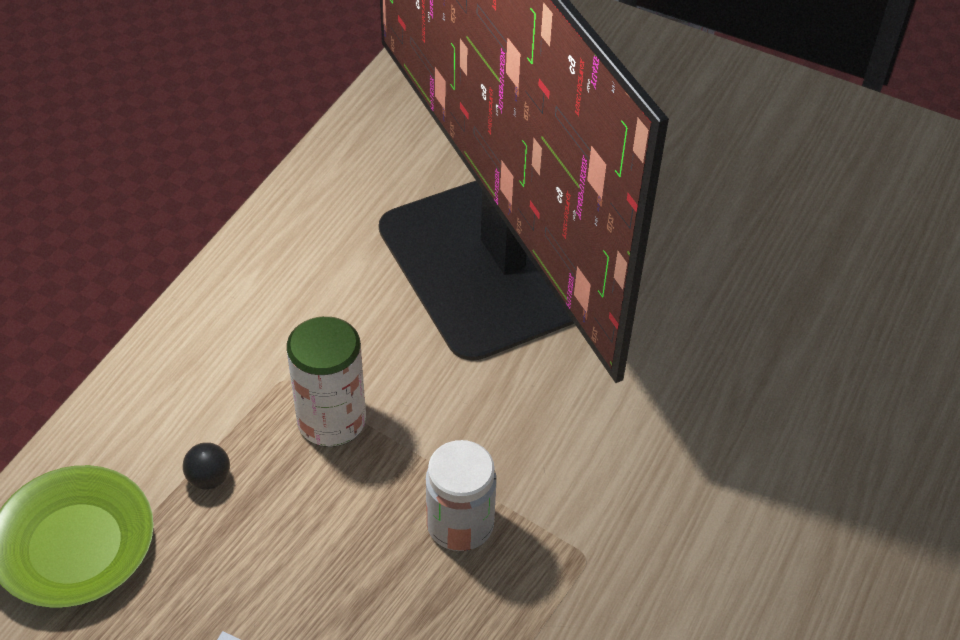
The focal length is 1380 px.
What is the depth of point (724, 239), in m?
1.478
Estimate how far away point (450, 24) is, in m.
1.290
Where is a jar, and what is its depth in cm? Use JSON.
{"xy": [460, 495], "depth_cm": 115.8}
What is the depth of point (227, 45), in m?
2.890
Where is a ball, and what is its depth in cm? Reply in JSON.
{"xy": [206, 465], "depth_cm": 123.7}
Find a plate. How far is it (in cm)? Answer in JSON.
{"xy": [73, 535], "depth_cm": 123.0}
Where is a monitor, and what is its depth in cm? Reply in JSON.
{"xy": [534, 171], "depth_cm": 122.4}
